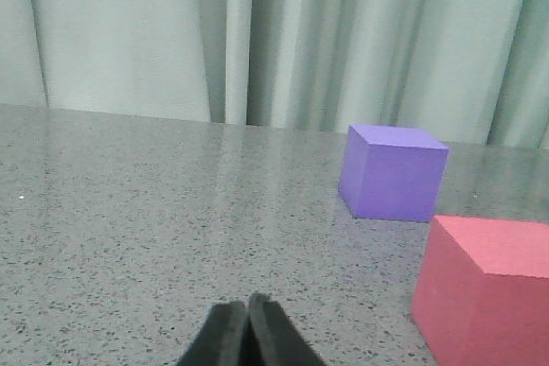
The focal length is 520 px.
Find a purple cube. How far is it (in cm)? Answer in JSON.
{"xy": [393, 164], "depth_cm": 38.6}
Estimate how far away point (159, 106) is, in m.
0.633
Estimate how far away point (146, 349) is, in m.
0.238
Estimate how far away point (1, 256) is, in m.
0.303
